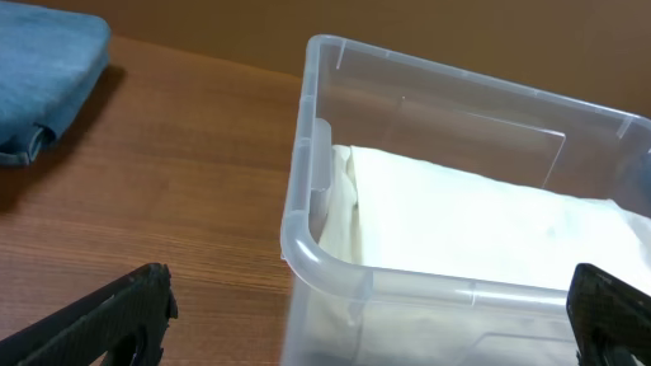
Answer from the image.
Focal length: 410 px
How far away along the pointing direction is the blue cloth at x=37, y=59 from the gripper fingertips? Answer in meters. Just the number.

0.289

How far away along the pointing direction is the container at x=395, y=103 from the gripper fingertips? Answer in meters. Just the number.

0.306

My fingers vs the blue cloth: how far apart, left to right? Answer in meters.

0.304 left

Does the container appear on the right-hand side relative to the gripper?

yes

